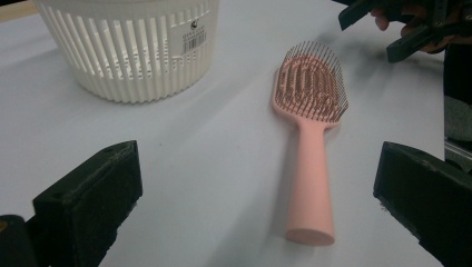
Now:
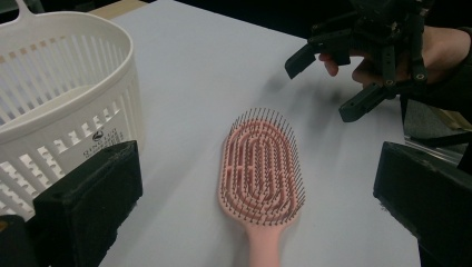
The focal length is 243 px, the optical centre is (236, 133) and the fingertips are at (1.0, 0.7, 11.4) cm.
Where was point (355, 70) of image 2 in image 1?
[404, 27]
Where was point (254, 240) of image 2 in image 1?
[303, 127]
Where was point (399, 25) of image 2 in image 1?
out of view
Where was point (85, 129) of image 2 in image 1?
[188, 14]
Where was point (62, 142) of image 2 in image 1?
[174, 18]
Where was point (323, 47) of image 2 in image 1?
[377, 1]
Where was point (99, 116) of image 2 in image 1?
[198, 8]
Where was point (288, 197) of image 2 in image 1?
[332, 110]
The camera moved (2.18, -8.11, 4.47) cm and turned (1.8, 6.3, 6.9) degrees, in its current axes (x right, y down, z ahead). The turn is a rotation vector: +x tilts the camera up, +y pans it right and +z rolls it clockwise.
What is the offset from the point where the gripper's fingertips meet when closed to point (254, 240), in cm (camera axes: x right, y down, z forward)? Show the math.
In image 1: (303, 127)
Lens distortion: small
Corrected for the turn = (303, 127) rotated by (-1.8, -6.3, -6.9) degrees = (274, 128)
Disparity in y = 128 - 240 = -112 px
Pixels from centre = 128 - 133 = -5 px
Depth = (focal length * move down - pixels from centre * move ahead) / disparity = (243 * (-8.11) - (-5) * 4.47) / (-112) = (-1970.73 - (-22.35)) / (-112) = -1948.38 / (-112) = 17.4 cm
Right of the camera = (x - centre x) * depth / focal length = (254 - 236) * 17.4 / 243 = 1.3 cm
Down from the camera = (y - centre y) * depth / focal length = (240 - 133) * 17.4 / 243 = 7.7 cm
From the fingertips = (right, down, depth) - fingertips = (1.3, 7.7, 17.4) - (1.0, 0.7, 11.4) = (0.3, 7.0, 6.0) cm
Would the fingertips close on that exact spot? no
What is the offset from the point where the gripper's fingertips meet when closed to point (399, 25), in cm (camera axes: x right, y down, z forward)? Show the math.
In image 1: out of view, so can't triangulate
Depth ~ 22.8 cm
Right of the camera ~ 15.5 cm
Down from the camera ~ -10.4 cm
From the fingertips = (right, down, depth) - fingertips = (15.5, -10.4, 22.8) - (1.0, 0.7, 11.4) = (14.5, -11.1, 11.4) cm
Would the fingertips close on that exact spot? no
